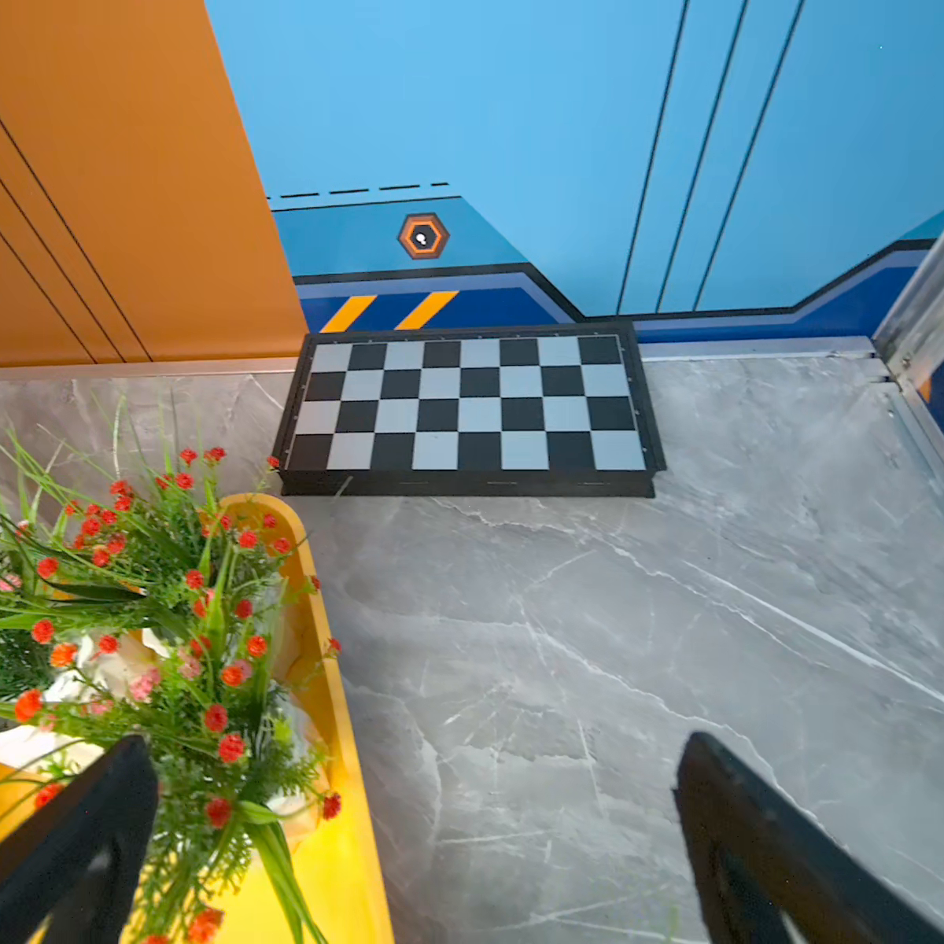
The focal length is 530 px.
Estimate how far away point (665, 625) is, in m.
0.37
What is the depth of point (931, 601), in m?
0.36
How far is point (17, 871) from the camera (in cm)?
6.6
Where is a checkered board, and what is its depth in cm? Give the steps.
Pixel: (506, 411)
Edges: (287, 407), (651, 409)
Size in pixels = sqrt((651 - 287)^2 + (409 - 407)^2) = 364 px
Real size ≈ 31.3 cm
Distance = focal length * real size / size in pixels = 530 * 31.3 / 364 = 45.6 cm
